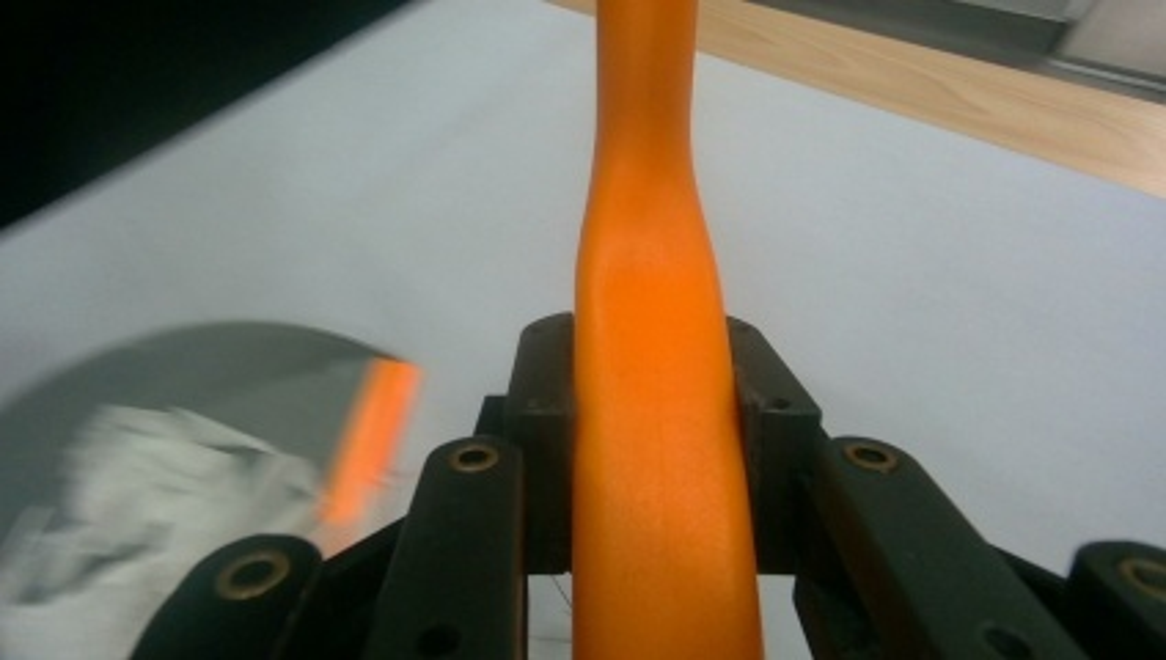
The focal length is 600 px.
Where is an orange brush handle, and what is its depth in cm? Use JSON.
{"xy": [666, 570], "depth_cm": 7.0}
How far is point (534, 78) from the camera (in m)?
0.36
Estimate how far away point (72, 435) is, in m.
0.24
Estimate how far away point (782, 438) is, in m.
0.08
